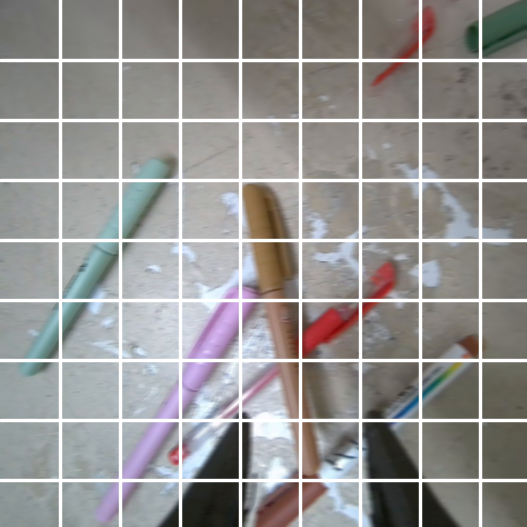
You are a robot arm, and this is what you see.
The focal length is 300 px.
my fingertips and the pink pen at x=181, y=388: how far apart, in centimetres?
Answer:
8.7 centimeters in a straight line.
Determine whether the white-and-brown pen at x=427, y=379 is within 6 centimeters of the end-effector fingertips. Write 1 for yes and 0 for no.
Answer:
0
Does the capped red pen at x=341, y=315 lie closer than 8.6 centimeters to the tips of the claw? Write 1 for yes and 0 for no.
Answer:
1
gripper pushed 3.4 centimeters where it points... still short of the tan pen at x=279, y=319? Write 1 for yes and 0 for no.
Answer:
1
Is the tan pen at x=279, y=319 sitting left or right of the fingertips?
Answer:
Left, no doubt.
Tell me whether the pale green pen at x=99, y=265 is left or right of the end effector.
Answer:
Left for the pale green pen at x=99, y=265.
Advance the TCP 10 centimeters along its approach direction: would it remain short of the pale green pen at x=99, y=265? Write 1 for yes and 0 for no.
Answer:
0
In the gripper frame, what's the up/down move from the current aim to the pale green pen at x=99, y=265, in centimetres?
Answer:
Estimate: 1.2 centimeters up.
